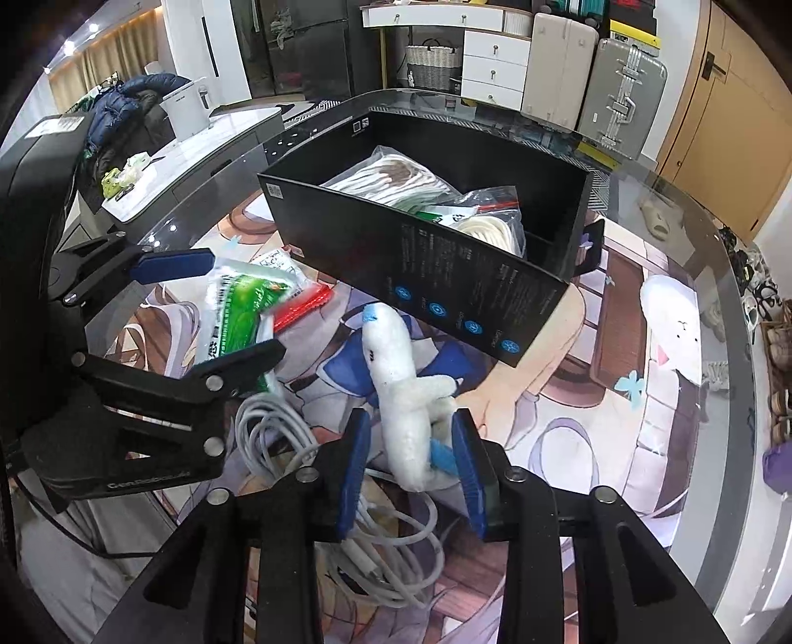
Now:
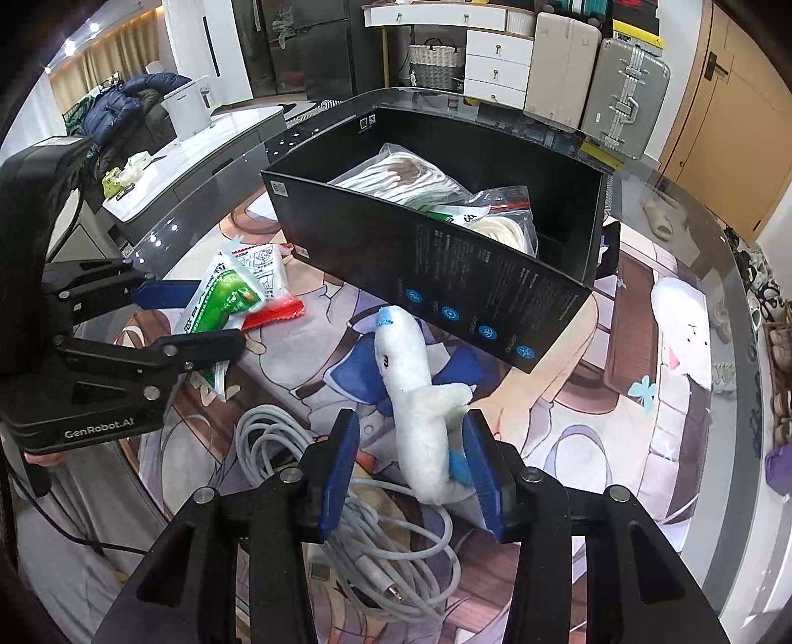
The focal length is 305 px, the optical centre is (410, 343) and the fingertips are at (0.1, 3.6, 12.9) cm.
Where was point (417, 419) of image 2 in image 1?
[399, 410]
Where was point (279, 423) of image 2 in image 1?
[278, 411]
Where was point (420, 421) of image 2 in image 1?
[402, 412]
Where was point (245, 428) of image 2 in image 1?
[244, 415]
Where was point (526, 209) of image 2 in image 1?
[514, 208]
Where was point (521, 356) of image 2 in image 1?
[506, 350]
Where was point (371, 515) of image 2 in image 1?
[361, 503]
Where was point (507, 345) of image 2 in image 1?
[492, 339]
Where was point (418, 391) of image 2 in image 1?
[401, 383]
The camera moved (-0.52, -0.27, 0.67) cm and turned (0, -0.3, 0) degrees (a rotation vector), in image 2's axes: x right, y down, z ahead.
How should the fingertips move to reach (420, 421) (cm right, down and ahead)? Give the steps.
In image 1: (402, 412)
Lens distortion: too large to triangulate
Depth by eye ~ 11.1 cm
Right of the camera = (x - centre x) * depth / focal length = (420 - 410) * 11.1 / 305 = 0.4 cm
Down from the camera = (y - centre y) * depth / focal length = (421 - 343) * 11.1 / 305 = 2.8 cm
From the fingertips = (right, down, depth) - fingertips = (0.4, 2.8, 11.1) - (0.1, 3.6, 12.9) = (0.3, -0.8, -1.8) cm
Between the fingers? maybe
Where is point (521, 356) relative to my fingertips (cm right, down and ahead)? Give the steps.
In image 1: (506, 350)
Lens distortion: too large to triangulate
Depth by eye ~ 14.8 cm
Right of the camera ~ 5.6 cm
Down from the camera ~ 0.7 cm
From the fingertips = (right, down, depth) - fingertips = (5.6, 0.7, 14.8) - (0.1, 3.6, 12.9) = (5.5, -2.9, 1.9) cm
Between the fingers? no
